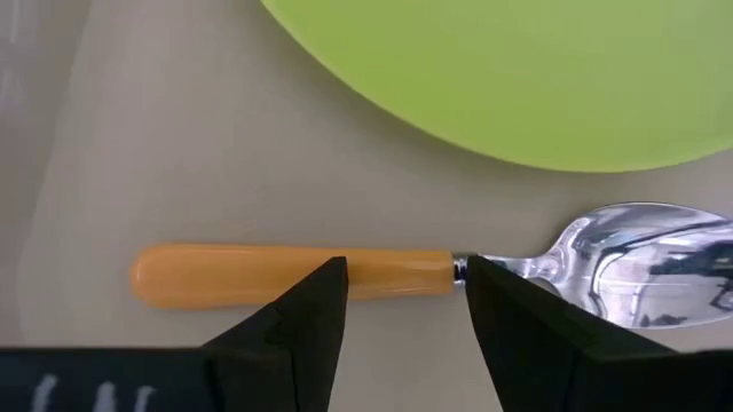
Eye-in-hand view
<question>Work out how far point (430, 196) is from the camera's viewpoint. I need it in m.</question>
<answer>0.115 meters.</answer>
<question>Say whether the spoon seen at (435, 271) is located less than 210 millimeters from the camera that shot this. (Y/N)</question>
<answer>Y.</answer>
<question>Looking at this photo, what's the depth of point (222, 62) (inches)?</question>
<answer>4.2 inches.</answer>
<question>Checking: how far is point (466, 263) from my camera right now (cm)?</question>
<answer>11.6 centimeters.</answer>
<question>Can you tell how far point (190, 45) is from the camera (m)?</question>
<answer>0.106 meters.</answer>
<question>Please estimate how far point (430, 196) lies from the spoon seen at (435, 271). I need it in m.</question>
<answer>0.024 meters.</answer>
